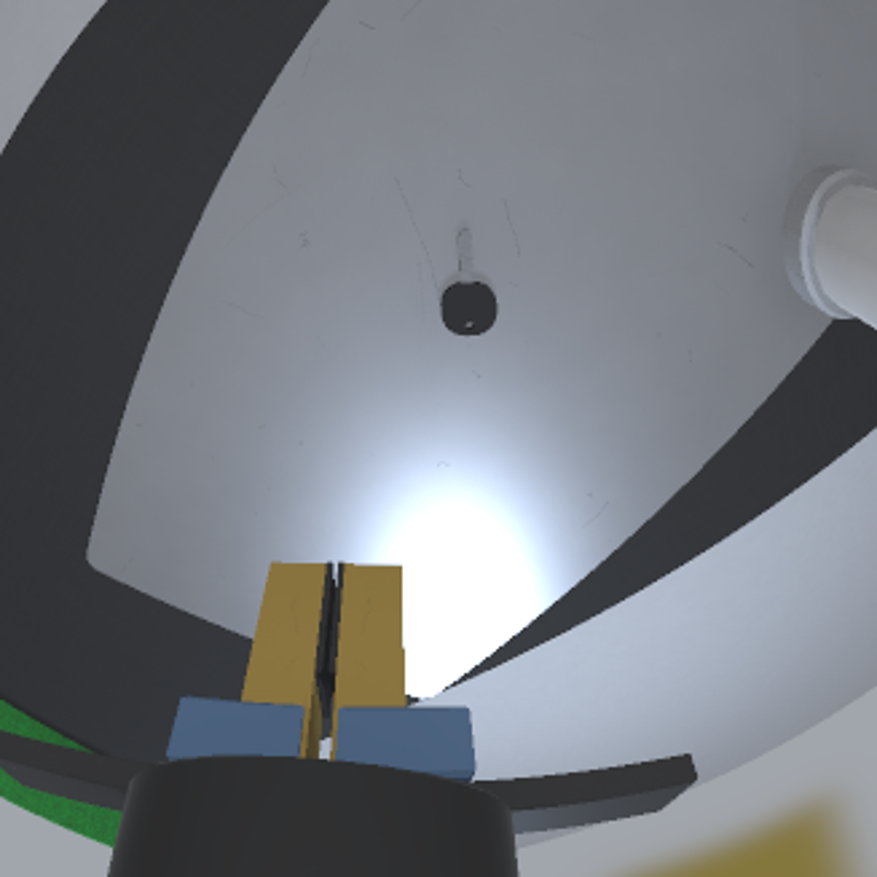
Q1. How far is the key in front of your fingers, counting only the gripper's forward direction? (Unit: mm)
A1. 159 millimeters more.

Q2. How much approach distance remains between the fingertips and the point at x=288, y=489? (Unit: mm)
A2. 164 millimeters forward.

Q3. how far till the fingertips are even with the point at x=92, y=79
(Unit: mm)
A3. Around 165 millimeters to go.

Q4. Find: distance between gripper tips and the point at x=398, y=304. (Unit: mm)
A4. About 165 millimeters.

Q5. Would the tool's pointing direction hit within 27 millimeters of the key?
A5. No.

